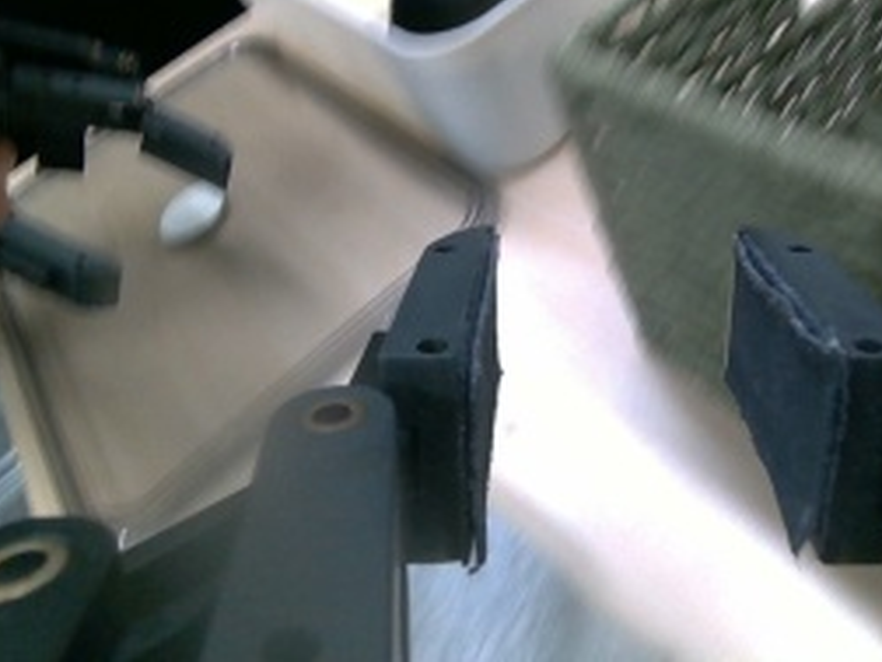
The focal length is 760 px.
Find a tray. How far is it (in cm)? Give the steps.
Position in the image: (155, 376)
Edges: (31, 434), (358, 107)
Apparent span = sqrt((358 - 31)^2 + (434 - 107)^2) = 462 px
True span: about 20.8 cm
Distance from the camera = focal length * true span / apparent span = 760 * 20.8 / 462 = 34.2 cm
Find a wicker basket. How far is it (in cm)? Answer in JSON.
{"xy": [845, 120], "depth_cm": 27.6}
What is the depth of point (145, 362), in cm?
32.5
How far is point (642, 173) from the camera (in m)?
0.177
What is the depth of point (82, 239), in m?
0.405
